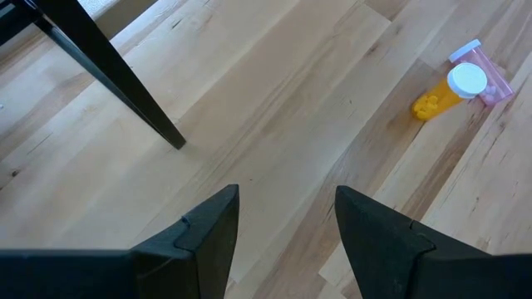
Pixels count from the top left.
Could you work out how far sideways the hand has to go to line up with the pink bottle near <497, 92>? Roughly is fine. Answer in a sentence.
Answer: That's 21 centimeters right.
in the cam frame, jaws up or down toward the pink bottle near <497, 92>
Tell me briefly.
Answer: In the picture, up.
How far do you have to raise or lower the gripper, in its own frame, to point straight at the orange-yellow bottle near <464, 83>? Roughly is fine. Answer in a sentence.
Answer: Move the gripper 4 centimeters up.
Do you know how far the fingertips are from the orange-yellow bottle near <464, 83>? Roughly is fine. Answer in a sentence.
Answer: Distance is 18 centimeters.
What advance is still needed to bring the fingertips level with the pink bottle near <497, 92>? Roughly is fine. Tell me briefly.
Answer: 17 centimeters or so.
